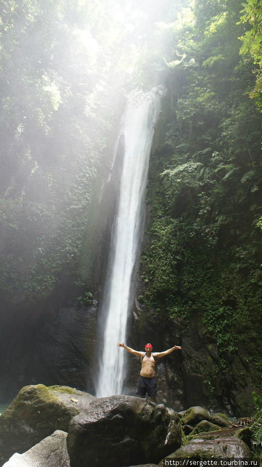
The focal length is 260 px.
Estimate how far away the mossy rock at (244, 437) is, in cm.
411.7
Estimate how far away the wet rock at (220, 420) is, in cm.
533.2
